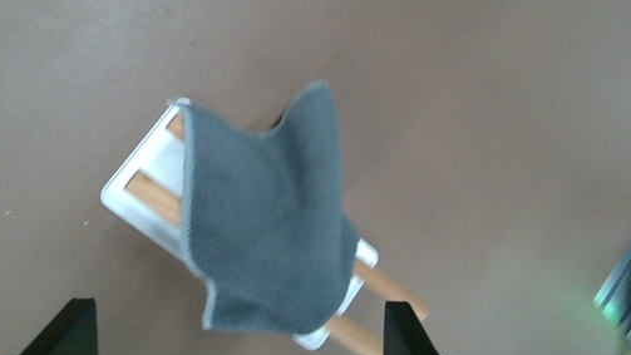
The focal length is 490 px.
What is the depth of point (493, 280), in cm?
50.8
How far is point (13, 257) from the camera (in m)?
0.358
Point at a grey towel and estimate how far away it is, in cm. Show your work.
Location: (267, 237)
Endpoints: (252, 134), (284, 333)
Size in pixels = sqrt((284 - 252)^2 + (333 - 134)^2) = 202 px
True size: about 13.2 cm
Distance = focal length * true size / size in pixels = 490 * 13.2 / 202 = 32.0 cm
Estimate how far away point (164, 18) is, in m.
0.388
